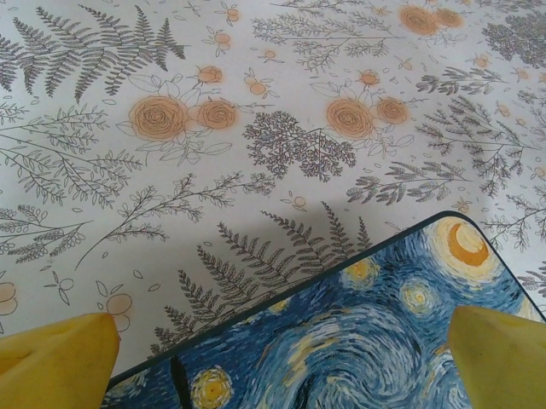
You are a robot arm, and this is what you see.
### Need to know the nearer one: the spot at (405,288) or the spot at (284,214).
the spot at (405,288)

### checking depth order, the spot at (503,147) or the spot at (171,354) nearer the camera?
the spot at (171,354)

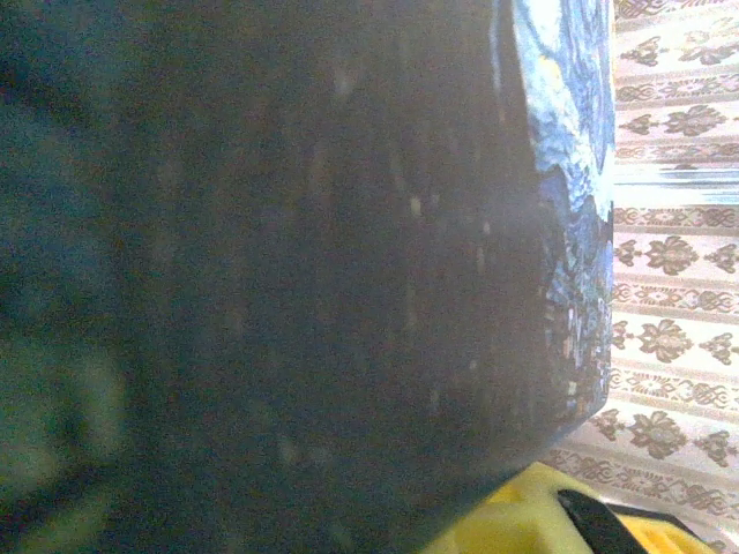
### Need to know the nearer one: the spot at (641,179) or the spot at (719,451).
the spot at (719,451)

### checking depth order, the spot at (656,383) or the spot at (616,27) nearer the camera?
the spot at (616,27)

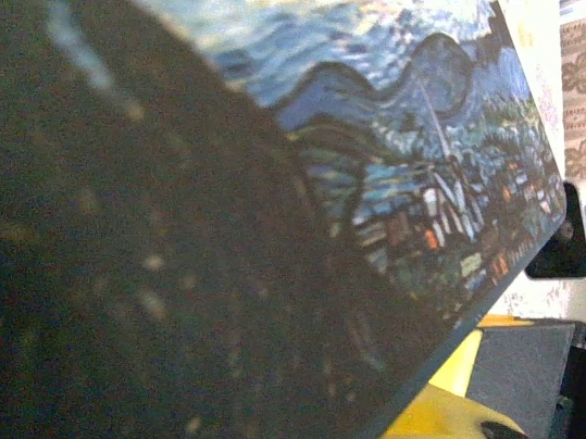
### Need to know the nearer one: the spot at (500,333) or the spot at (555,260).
the spot at (500,333)

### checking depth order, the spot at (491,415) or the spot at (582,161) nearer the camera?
the spot at (491,415)

